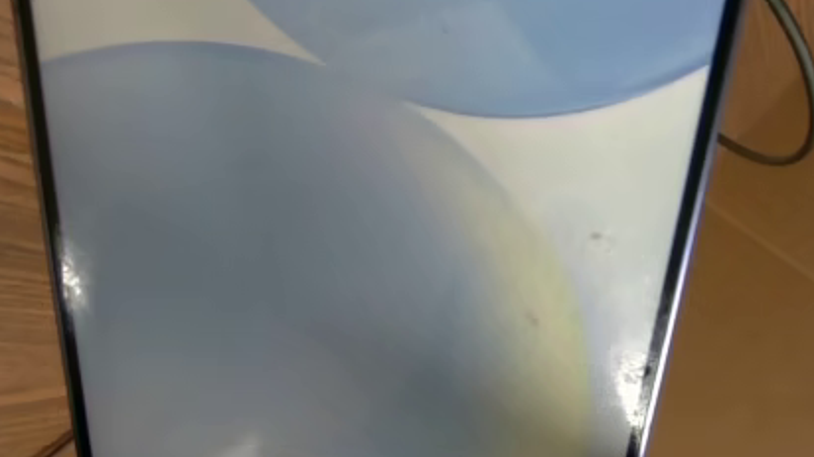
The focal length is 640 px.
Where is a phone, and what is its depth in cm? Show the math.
Pixel: (376, 129)
Edges: (56, 294), (676, 294)
Span in pixels = 676 - 56 = 620 px
Actual span: about 7.4 cm
Distance from the camera = focal length * actual span / span in pixels = 640 * 7.4 / 620 = 7.6 cm
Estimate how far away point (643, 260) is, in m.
0.074
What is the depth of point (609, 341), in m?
0.078
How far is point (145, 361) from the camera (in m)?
0.080
